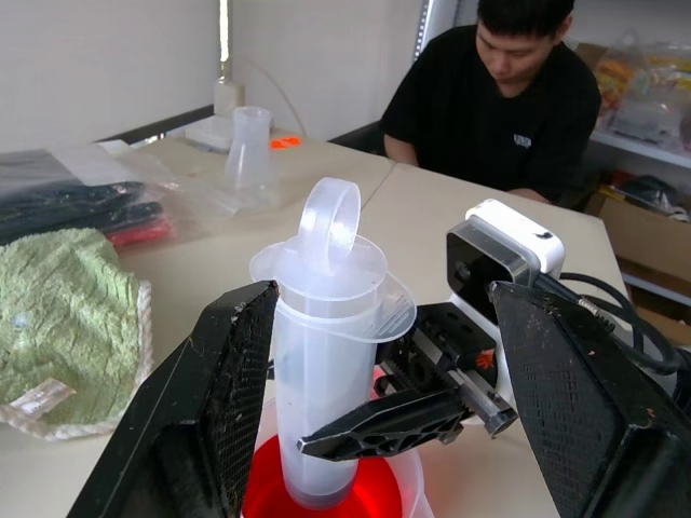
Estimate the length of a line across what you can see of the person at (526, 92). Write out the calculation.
True span ≈ 43.2 cm
Edges: (415, 62), (598, 112)
Span in pixels = √((598 - 415)² + (112 - 62)²) = 190 px
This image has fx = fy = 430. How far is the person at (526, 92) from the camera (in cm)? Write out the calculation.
Distance from the camera = focal length × true span / span in pixels = 430 × 43.2 / 190 = 97.8 cm
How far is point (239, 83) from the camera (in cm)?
78.3
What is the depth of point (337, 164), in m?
0.78
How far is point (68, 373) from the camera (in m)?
0.31
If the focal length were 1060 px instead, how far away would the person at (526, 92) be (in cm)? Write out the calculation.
Distance from the camera = focal length × true span / span in pixels = 1060 × 43.2 / 190 = 241.0 cm
